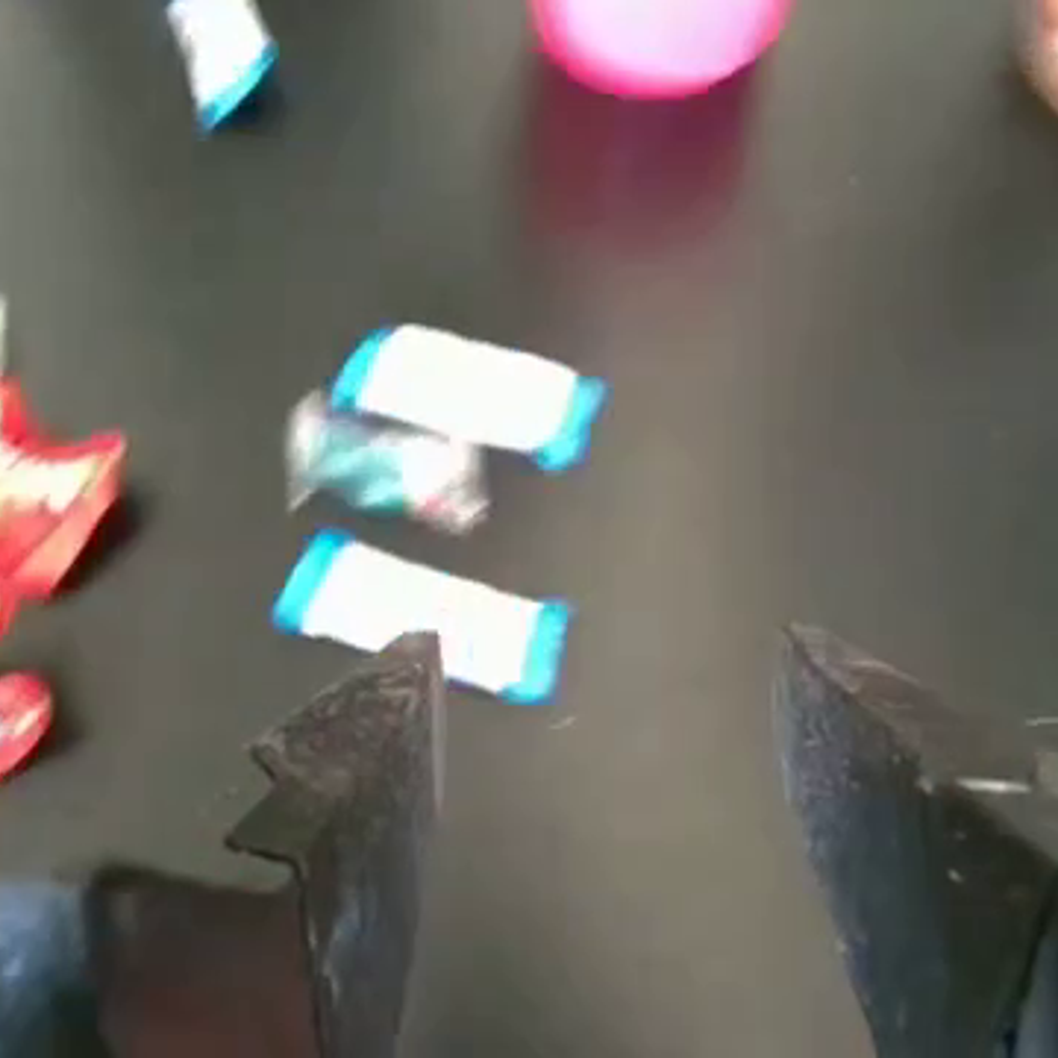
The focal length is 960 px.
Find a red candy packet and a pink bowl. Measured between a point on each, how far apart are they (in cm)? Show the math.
Red candy packet: at (22, 495), depth ≈ 32.4 cm
Pink bowl: at (653, 48), depth ≈ 42.5 cm
Gap in the image plane ≈ 30.7 cm
Depth gap = 42.5 − 32.4 = 10.1 cm
Total distance = √(gap in the image plane² + depth gap²) = √(30.7² + 10.1²) = 32.3 cm
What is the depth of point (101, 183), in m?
0.411
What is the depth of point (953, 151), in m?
0.434
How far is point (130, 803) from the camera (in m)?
0.306
